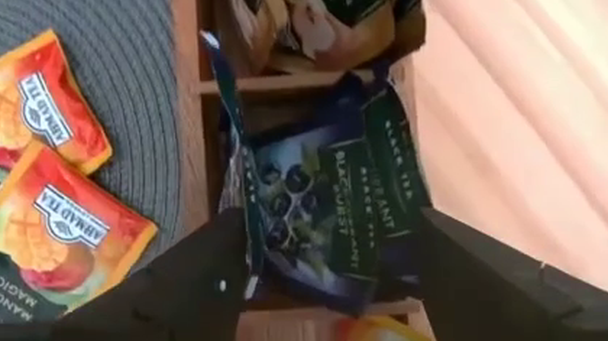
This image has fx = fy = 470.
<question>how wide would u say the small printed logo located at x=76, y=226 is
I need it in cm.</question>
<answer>1.7 centimeters.</answer>
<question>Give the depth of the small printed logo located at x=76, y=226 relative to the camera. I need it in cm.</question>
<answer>19.4 centimeters.</answer>
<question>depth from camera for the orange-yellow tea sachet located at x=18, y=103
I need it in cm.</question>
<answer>19.8 centimeters.</answer>
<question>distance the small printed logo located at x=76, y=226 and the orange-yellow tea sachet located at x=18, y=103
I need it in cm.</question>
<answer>5.8 centimeters.</answer>
